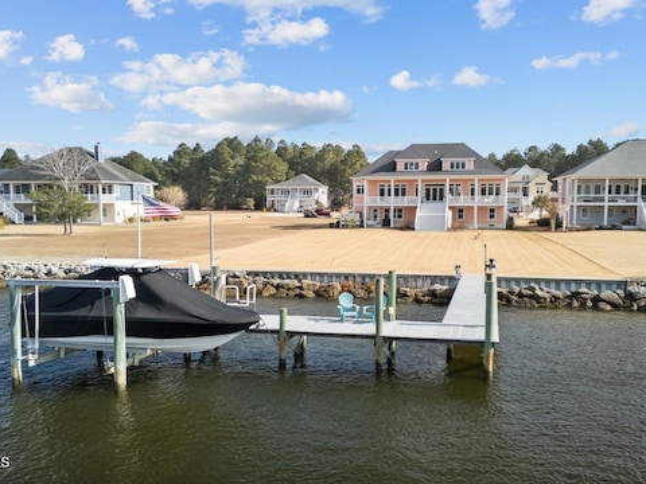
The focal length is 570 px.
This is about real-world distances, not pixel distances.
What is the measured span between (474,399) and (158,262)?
27.4 ft

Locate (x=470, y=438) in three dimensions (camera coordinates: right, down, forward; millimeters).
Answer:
(2730, 3651, 10469)

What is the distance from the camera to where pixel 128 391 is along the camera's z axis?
13.1 m

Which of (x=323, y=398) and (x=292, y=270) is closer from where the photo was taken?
(x=323, y=398)

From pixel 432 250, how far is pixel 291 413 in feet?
78.5

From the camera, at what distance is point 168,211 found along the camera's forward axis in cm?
2054

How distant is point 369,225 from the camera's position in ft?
185

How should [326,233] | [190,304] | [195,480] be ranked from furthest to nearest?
[326,233], [190,304], [195,480]

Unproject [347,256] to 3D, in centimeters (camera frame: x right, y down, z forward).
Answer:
(138, 78, 3137)

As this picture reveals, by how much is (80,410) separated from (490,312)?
9603 millimetres

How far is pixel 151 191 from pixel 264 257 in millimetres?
50969

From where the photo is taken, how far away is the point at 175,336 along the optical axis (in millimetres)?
13414

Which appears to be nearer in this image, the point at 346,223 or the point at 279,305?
the point at 279,305

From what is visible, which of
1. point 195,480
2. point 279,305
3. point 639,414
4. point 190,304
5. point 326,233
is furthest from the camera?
point 326,233

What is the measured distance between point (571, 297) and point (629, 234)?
27.9m

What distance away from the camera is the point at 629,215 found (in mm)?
53230

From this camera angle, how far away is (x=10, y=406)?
40.0ft

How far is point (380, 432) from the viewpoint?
10875mm

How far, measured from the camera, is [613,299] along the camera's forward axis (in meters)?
21.2

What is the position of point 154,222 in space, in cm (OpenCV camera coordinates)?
(-1979, -229, 6718)

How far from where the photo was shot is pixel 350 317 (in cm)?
1647

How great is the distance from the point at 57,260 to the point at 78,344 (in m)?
19.1

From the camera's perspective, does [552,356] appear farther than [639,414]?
Yes
